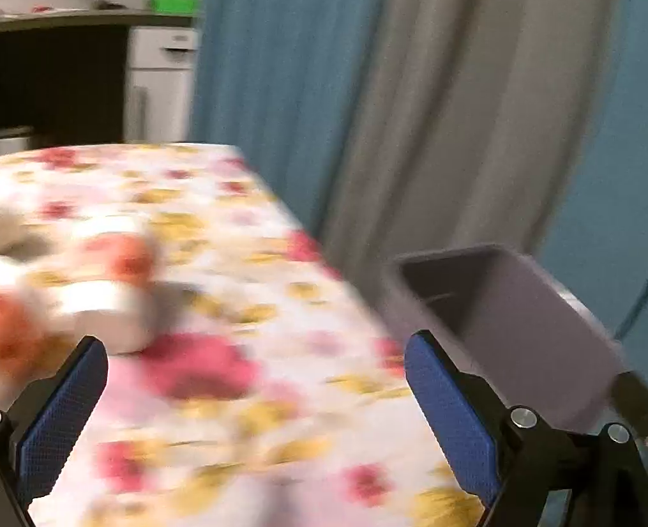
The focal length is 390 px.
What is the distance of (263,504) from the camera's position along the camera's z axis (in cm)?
18.5

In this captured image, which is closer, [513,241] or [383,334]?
[383,334]

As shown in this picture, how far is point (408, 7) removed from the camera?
0.40m

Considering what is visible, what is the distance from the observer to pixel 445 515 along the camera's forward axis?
202 mm

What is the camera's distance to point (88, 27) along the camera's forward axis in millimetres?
958

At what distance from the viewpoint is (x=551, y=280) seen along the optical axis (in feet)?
1.34

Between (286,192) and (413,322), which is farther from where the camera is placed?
(286,192)

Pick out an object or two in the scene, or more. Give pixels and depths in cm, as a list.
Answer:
- grey-purple plastic trash bin [516,326]: 44.1 cm
- flower-printed bed cover [210,459]: 19.8 cm

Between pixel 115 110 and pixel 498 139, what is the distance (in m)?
1.27

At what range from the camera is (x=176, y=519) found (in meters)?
0.16

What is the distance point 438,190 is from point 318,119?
215 mm

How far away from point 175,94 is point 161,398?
121.6cm

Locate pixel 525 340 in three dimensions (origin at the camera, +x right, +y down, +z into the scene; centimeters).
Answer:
(25.3, 9.7, 42.9)

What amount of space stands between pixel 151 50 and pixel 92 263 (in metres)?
1.14

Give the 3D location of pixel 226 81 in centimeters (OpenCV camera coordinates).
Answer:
(-24.3, -47.7, 91.7)

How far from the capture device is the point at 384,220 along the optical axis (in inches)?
21.06

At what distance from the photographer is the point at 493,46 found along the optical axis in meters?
0.37
